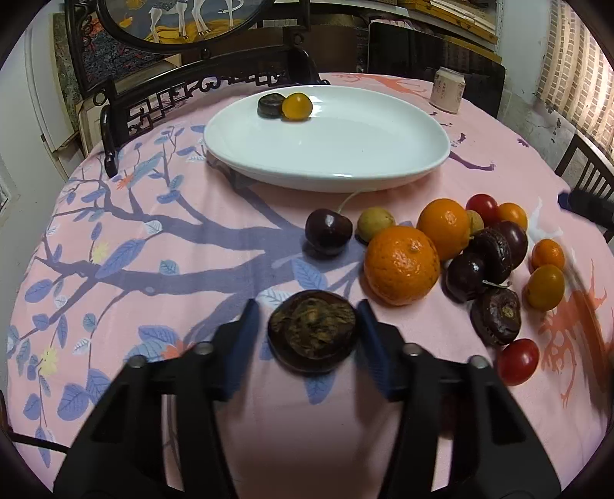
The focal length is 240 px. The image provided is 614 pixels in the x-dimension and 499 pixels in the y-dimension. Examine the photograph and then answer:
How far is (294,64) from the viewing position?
0.351 metres

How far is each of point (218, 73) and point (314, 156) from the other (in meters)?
0.261

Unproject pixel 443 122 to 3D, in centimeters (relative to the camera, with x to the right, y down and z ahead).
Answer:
(22.6, -20.0, 30.4)

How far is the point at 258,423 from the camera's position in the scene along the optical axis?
0.088 meters

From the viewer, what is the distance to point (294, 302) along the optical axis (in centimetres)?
10.8

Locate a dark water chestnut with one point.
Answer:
[314,332]

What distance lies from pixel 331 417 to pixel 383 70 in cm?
272.8

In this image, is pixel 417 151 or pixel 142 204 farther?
pixel 417 151

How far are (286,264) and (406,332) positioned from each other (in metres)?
0.082

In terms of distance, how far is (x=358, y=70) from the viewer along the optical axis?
898 millimetres

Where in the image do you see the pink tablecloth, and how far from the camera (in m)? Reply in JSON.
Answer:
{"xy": [384, 81], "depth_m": 0.454}

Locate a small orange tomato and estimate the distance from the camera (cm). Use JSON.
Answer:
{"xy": [296, 106], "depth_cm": 24.6}

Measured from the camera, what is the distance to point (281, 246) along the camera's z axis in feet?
0.503

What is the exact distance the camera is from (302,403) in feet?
0.312

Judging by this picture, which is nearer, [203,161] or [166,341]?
[166,341]

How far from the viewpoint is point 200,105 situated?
0.337 metres

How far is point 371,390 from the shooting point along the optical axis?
0.099 m

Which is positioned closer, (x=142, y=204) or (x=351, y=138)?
(x=142, y=204)

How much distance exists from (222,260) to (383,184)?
118mm

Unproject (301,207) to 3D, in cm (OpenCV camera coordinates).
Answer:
(-0.4, -2.7, 17.5)

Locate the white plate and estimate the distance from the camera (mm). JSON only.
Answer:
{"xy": [326, 153], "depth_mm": 215}
